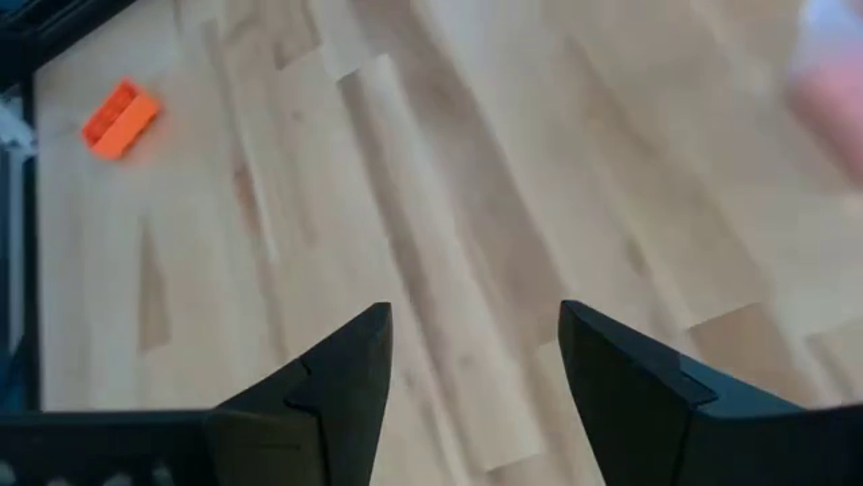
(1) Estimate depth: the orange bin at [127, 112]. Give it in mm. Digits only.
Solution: 360
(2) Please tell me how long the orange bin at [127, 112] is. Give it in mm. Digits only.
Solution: 66
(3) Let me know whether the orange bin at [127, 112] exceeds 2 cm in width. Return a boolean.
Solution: True
